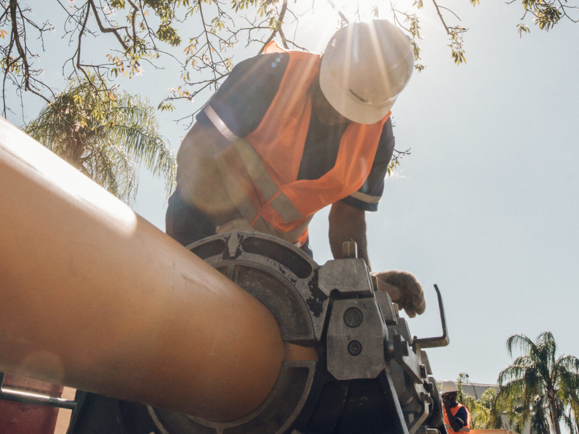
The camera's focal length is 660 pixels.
Input: Determine the physical width of the white helmet in background at 366,69. (in feet) Digits only.
Output: 0.7
Input: Does the orange vest in background at 284,158 measure less than 0.6 ft from side to side? Answer yes or no.
Output: No.
Input: How far away from the viewer does the work glove at 403,290 sit (feet)? Digits only.
Output: 5.5
